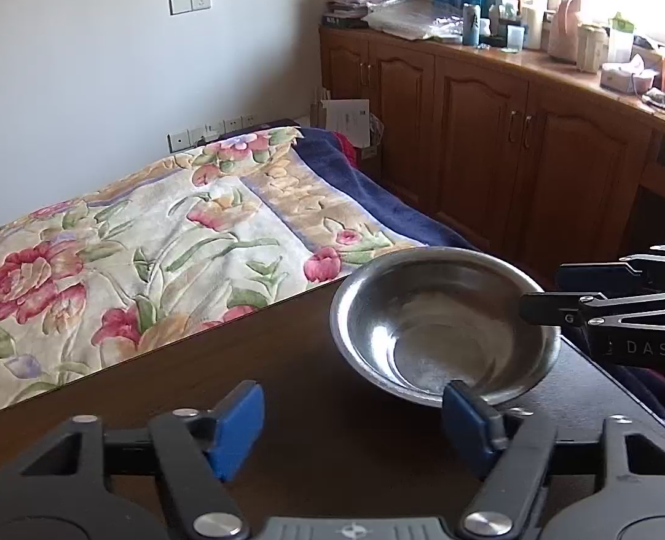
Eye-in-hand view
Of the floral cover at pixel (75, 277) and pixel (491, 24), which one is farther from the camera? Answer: Pixel (491, 24)
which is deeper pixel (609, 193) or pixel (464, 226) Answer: Pixel (464, 226)
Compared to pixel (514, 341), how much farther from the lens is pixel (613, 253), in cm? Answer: 79.7 centimetres
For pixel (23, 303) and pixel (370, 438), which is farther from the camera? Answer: Pixel (23, 303)
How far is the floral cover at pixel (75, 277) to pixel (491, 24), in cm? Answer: 148.5 centimetres
